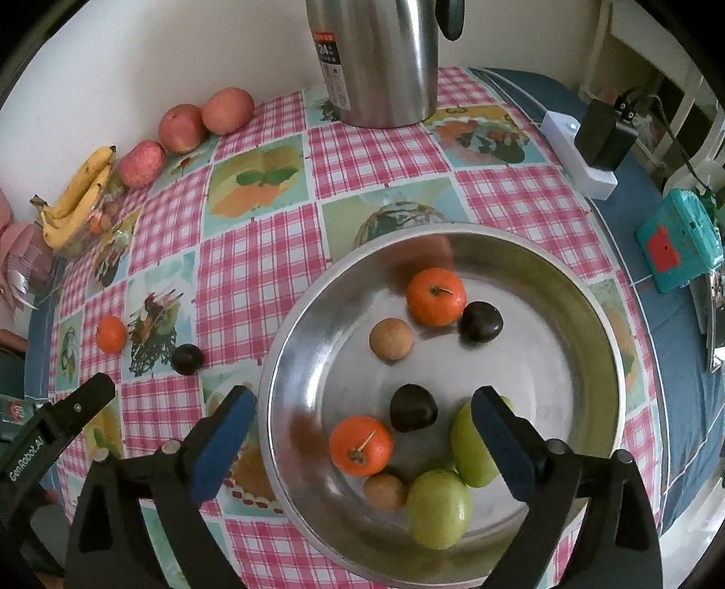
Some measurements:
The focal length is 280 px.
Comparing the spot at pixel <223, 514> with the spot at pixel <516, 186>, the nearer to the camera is the spot at pixel <223, 514>.
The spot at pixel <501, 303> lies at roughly 7 inches from the camera.
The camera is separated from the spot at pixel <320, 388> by 7 inches.
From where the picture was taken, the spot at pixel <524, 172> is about 8 inches away.
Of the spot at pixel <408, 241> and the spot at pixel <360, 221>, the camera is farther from the spot at pixel <360, 221>.
